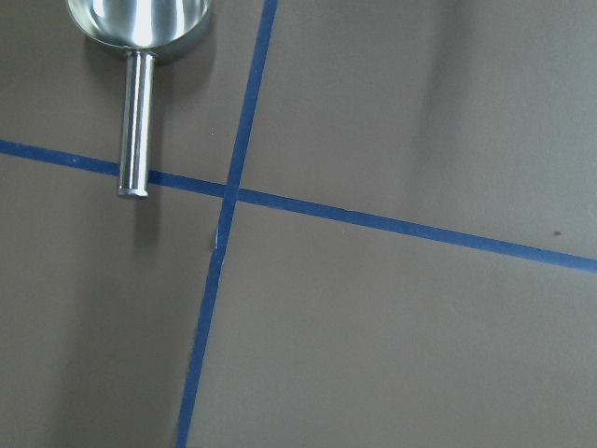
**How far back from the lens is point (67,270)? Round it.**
approximately 32 cm

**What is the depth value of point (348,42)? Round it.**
approximately 33 cm

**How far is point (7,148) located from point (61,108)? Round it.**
approximately 5 cm

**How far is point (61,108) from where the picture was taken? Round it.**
approximately 32 cm

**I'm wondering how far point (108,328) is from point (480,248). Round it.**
approximately 29 cm

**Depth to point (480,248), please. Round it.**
approximately 34 cm

